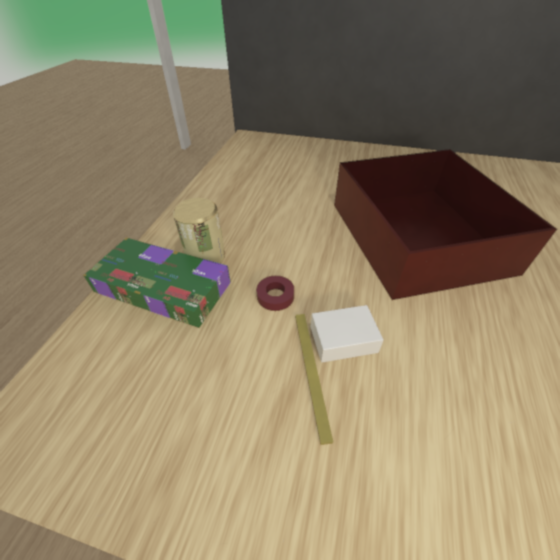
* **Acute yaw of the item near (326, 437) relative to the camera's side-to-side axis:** 83 degrees
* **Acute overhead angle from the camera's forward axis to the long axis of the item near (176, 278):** 68 degrees
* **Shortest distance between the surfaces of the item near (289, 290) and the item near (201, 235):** 0.10 m
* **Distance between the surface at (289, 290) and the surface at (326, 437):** 0.23 m
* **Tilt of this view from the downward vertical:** 44 degrees
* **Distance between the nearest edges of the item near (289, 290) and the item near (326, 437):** 0.02 m
